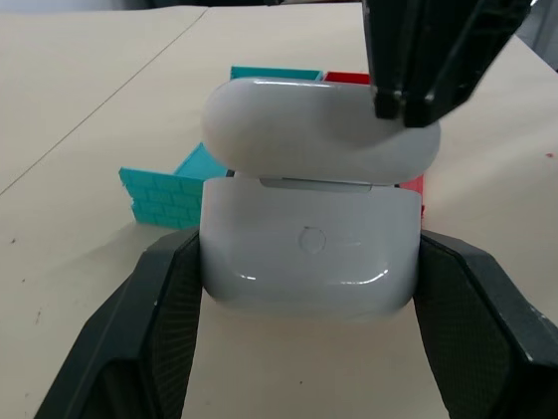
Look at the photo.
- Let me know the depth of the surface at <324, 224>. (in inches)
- approximately 3.3 inches
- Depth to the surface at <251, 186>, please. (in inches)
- approximately 3.4 inches
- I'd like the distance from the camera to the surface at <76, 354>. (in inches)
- approximately 2.4 inches
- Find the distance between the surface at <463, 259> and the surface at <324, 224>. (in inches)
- approximately 1.1 inches
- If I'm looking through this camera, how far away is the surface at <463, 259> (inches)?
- approximately 2.9 inches
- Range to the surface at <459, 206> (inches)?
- approximately 9.2 inches
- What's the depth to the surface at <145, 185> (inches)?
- approximately 8.2 inches
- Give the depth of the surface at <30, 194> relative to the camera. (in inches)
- approximately 10.6 inches
